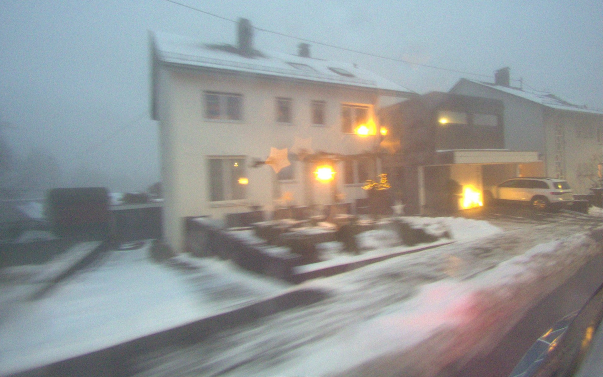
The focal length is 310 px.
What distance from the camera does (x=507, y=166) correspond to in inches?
772

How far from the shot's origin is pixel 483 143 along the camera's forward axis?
1582 centimetres

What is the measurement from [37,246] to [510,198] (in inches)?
806

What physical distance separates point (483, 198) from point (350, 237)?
11354 millimetres

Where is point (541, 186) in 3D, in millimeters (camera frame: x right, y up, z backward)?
(12712, -71, -16242)

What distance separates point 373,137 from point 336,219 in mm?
7732

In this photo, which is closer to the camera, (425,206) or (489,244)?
(489,244)

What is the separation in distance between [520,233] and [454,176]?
7.40 meters

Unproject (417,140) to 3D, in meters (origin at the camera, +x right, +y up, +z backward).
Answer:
(5.92, 2.13, -15.40)

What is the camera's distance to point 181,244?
42.9ft

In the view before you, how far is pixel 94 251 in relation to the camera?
40.2 ft

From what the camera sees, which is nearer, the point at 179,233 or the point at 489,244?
the point at 489,244

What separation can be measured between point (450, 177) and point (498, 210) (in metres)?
2.67

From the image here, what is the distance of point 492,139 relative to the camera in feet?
53.0

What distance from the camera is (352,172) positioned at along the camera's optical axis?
20.2 m

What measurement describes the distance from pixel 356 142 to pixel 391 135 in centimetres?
189

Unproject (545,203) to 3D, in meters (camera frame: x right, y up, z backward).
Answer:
(12.79, -0.92, -16.04)

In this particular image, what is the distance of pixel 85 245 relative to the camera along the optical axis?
12.5 metres

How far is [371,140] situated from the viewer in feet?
58.8

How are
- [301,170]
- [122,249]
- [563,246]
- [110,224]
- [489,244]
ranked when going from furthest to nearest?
[110,224]
[122,249]
[301,170]
[489,244]
[563,246]

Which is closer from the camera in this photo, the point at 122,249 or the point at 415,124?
the point at 415,124

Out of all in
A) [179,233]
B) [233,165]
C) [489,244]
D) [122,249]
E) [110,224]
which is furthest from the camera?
[110,224]

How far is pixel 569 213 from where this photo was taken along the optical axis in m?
15.5
